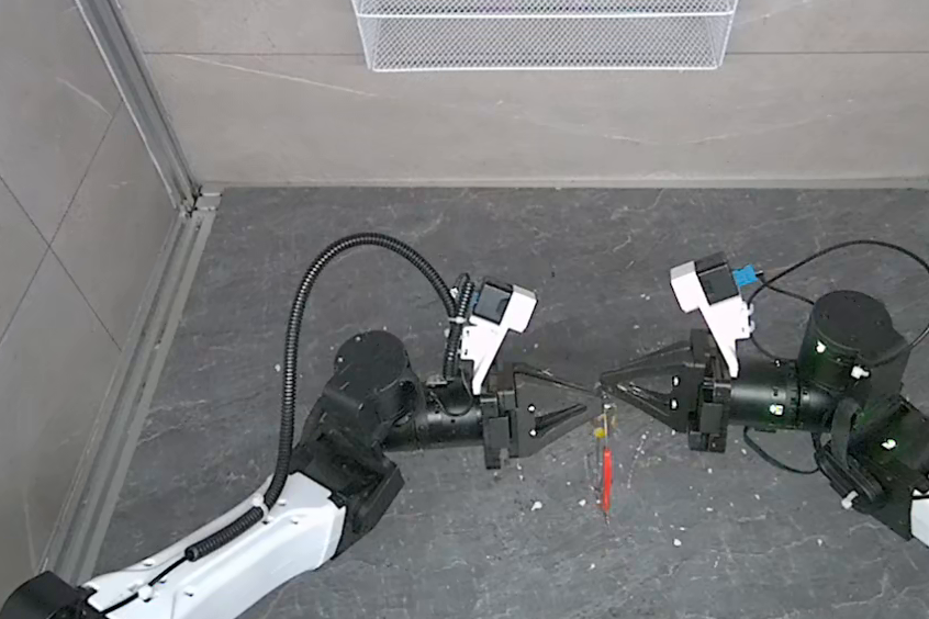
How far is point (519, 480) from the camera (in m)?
0.933
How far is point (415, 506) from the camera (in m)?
0.914
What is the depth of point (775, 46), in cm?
107.5
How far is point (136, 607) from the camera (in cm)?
45.4
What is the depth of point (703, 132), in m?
1.189
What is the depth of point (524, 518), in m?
0.904
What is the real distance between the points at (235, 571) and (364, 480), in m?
0.131
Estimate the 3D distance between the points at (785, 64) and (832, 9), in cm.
9.8
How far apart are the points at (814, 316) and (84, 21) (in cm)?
93.3
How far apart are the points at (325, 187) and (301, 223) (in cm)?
8.4
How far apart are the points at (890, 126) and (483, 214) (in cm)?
61.1
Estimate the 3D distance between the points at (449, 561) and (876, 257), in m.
0.732
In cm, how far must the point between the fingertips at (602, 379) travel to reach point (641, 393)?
3.5
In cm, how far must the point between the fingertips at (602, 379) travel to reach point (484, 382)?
10.0
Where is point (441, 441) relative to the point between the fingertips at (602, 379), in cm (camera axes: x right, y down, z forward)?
-13.3, 5.0, -1.4
